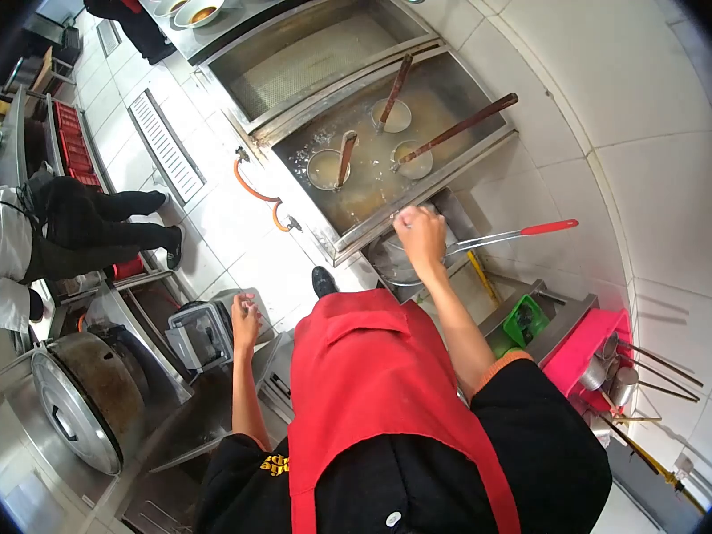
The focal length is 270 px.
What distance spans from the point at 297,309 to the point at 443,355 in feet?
3.868

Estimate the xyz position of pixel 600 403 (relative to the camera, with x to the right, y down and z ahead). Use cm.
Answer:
(89.3, 48.2, 58.8)

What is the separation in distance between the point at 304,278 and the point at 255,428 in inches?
46.25

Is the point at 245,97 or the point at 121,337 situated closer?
the point at 245,97

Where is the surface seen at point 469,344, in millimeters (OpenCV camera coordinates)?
(184, 124, 405)

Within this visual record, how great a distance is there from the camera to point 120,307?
2.620 ft

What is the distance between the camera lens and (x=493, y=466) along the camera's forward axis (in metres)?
0.168

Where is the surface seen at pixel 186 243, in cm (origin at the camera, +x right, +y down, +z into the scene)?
(-98.3, -14.9, 137.2)

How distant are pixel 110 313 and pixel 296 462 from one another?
3.627 feet

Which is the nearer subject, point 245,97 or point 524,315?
point 245,97

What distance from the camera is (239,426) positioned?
39.9 cm

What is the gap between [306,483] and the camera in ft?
0.617

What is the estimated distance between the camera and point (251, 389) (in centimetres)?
46.5

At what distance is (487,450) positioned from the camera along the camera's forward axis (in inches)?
7.38

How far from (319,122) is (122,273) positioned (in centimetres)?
124.8

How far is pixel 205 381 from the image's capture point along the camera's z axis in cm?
133.8

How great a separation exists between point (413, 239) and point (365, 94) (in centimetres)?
39.1

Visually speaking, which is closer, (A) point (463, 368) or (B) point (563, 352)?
(A) point (463, 368)

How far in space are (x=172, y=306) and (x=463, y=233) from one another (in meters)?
1.529

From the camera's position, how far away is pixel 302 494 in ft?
0.581

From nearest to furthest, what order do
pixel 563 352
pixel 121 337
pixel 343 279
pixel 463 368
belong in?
pixel 463 368, pixel 563 352, pixel 121 337, pixel 343 279

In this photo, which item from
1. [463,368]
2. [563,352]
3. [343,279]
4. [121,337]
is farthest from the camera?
[343,279]

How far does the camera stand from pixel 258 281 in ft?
4.788
